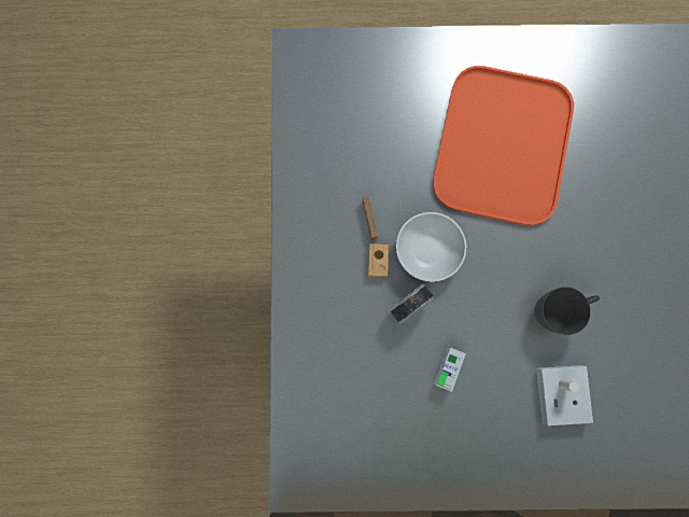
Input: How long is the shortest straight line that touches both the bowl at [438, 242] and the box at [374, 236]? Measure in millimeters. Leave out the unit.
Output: 40
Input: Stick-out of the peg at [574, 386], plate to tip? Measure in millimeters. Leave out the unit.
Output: 52
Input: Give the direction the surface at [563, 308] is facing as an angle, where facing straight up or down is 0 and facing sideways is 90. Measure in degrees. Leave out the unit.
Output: 1
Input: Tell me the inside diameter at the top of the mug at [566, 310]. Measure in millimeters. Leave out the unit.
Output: 87
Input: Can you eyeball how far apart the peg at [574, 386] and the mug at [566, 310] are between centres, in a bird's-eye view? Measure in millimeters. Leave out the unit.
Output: 138
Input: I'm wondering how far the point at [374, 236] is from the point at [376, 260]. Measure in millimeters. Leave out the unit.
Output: 47
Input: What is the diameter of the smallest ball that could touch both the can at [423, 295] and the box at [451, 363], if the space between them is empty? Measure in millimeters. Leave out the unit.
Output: 94
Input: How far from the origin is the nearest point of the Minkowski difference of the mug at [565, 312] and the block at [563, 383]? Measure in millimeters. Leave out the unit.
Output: 65
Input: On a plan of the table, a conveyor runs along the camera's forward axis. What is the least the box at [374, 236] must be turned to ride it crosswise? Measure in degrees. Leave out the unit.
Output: 77
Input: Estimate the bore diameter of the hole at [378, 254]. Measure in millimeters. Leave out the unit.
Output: 19
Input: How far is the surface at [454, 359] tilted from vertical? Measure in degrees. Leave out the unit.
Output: 90
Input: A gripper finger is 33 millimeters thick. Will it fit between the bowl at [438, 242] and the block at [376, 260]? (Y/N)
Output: N
